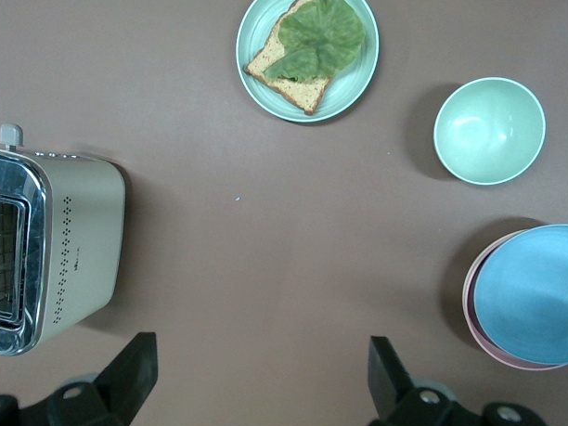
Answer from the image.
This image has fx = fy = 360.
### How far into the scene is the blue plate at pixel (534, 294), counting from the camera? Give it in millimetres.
504

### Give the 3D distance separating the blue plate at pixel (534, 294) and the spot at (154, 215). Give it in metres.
0.582

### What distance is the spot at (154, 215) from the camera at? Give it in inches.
22.9

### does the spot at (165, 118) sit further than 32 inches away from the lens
No.

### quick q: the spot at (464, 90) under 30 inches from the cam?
Yes.

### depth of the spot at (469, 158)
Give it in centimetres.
49.8

